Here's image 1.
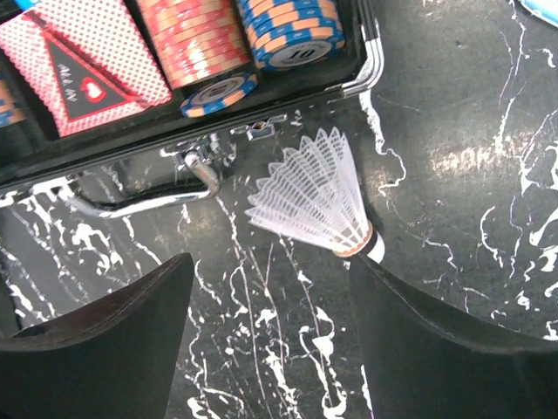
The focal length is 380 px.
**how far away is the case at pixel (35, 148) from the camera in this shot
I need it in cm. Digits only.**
22.2

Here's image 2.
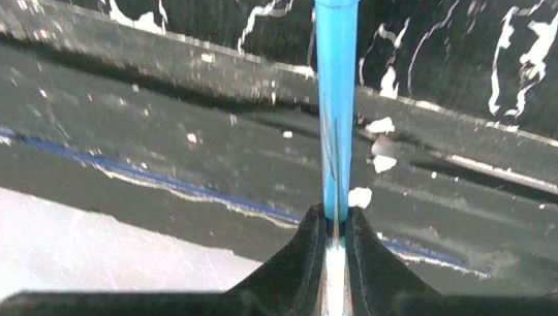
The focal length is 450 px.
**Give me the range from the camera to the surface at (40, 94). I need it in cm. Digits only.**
24.7

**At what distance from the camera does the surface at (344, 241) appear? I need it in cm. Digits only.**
11.1

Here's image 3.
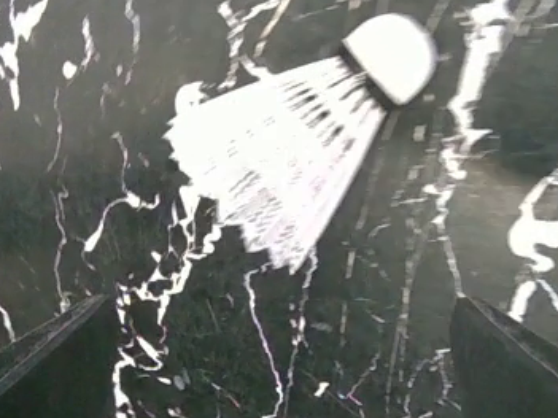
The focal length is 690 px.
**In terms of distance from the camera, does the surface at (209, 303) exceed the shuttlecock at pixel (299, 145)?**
yes

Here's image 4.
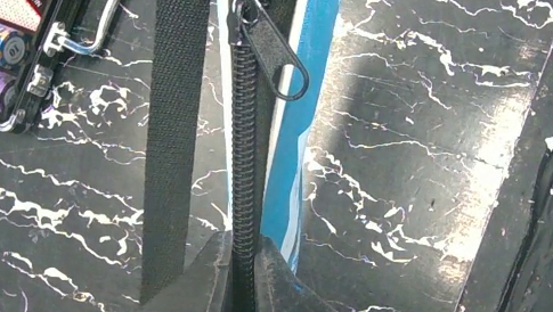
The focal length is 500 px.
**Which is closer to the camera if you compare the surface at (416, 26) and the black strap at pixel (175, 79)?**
black strap at pixel (175, 79)

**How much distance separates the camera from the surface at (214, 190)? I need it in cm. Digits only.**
46.5

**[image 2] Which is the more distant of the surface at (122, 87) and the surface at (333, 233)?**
surface at (122, 87)

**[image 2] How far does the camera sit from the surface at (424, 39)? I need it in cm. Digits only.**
15.6

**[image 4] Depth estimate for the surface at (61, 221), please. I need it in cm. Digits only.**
48.5

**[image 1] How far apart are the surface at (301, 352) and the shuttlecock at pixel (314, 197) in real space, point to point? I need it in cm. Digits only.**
13.4

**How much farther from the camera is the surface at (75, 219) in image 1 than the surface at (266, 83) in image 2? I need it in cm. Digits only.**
8.1

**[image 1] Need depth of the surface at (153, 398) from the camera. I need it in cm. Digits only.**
10.2

